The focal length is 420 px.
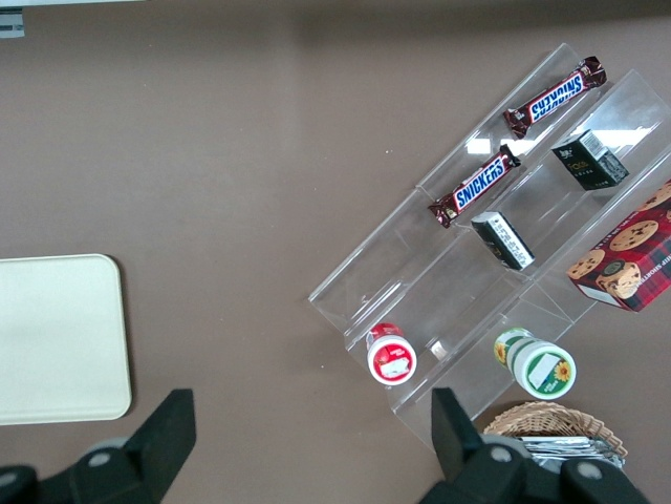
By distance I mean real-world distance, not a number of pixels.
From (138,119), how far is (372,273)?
0.407m

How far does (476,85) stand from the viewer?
2.002 feet

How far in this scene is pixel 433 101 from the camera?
2.004 feet

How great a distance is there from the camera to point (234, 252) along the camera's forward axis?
24.38 inches

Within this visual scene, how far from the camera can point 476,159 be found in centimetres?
61.2

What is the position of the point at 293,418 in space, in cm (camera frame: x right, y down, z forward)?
(-7.5, 26.0, 63.9)

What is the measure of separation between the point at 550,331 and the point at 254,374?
41.8 centimetres

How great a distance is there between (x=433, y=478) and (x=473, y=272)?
0.330 m

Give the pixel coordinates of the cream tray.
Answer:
(58, 336)

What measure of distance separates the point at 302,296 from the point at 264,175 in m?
0.188

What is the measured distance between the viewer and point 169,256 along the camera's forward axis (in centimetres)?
61.9

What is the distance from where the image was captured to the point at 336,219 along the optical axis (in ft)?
2.031

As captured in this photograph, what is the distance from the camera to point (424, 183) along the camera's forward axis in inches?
24.06

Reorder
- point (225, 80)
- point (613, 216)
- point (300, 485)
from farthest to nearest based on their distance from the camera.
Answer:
1. point (300, 485)
2. point (225, 80)
3. point (613, 216)

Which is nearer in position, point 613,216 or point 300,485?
point 613,216

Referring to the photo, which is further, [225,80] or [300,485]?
[300,485]

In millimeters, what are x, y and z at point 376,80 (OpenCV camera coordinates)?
(51, -245, 606)

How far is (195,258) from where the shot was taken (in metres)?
0.620
